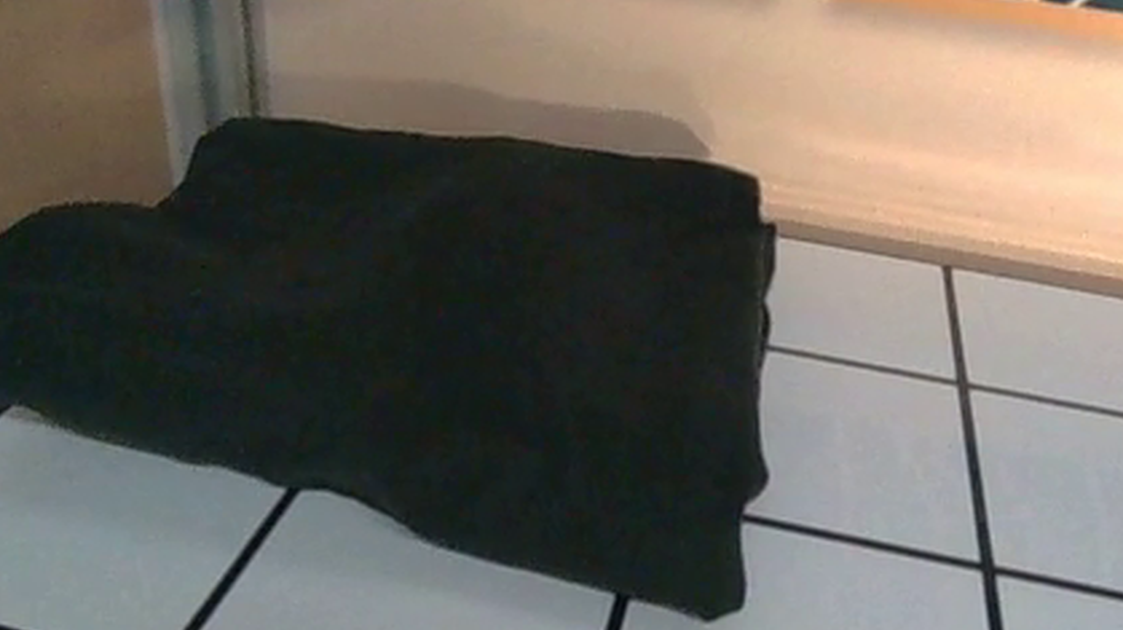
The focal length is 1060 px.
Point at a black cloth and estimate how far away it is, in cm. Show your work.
Pixel: (497, 341)
Edges: (40, 211), (757, 404)
Size in pixels = √((757 − 40)² + (404 − 211)²) = 743 px
Actual size ≈ 21.4 cm
Distance = focal length × actual size ÷ size in pixels = 1060 × 21.4 ÷ 743 = 30.5 cm
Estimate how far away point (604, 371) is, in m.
0.30
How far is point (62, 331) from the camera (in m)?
0.28
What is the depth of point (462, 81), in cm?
48.7
